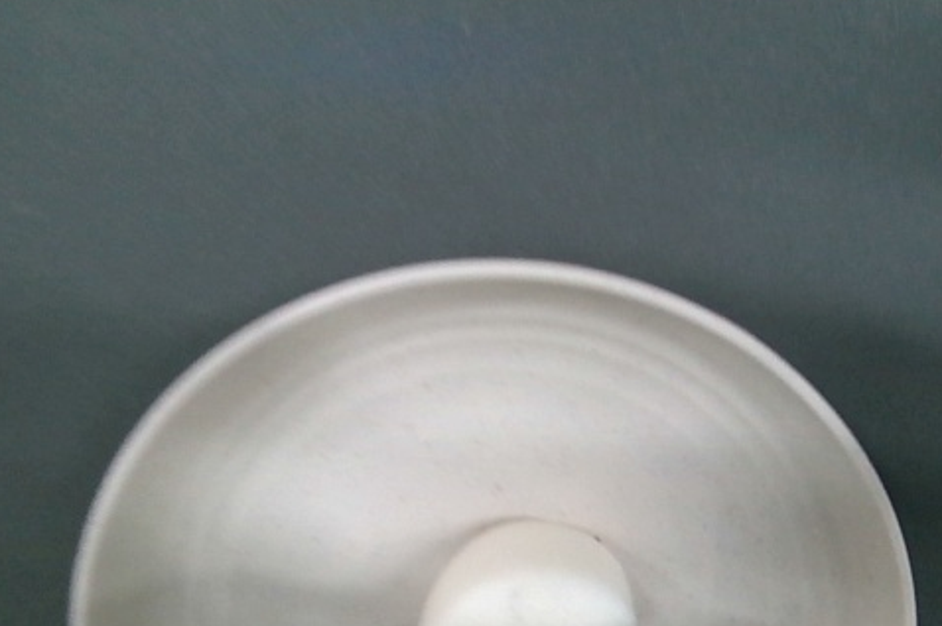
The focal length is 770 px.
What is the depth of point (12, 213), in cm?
18.5
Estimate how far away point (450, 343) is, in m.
0.180
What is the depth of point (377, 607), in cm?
19.8
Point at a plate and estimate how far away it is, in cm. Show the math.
Location: (282, 510)
Endpoints: (75, 571), (909, 571)
Size in pixels = 909 - 75 = 834 px
Physical size: about 19.5 cm
Distance = focal length * physical size / size in pixels = 770 * 19.5 / 834 = 18.0 cm
